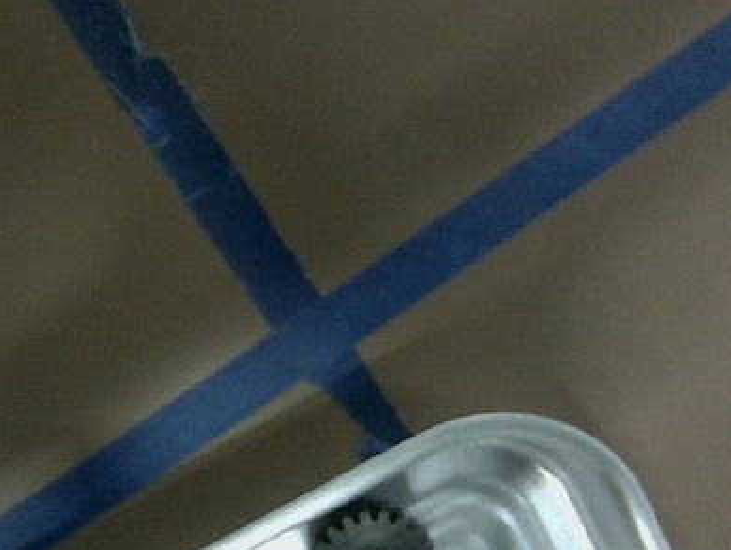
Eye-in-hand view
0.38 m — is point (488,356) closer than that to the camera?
Yes.
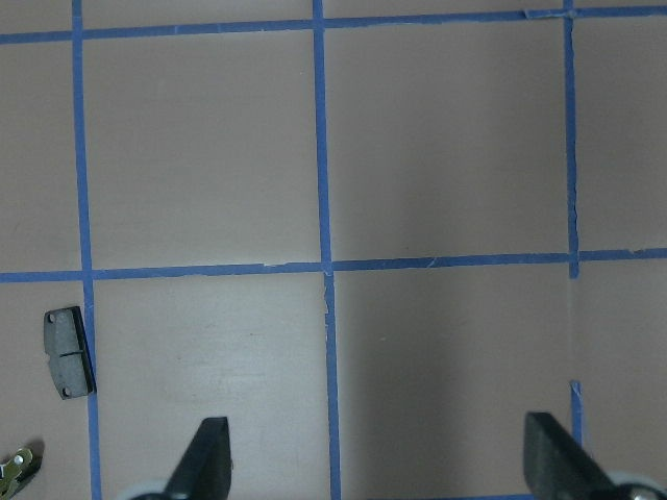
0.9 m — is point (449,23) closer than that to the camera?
Yes.
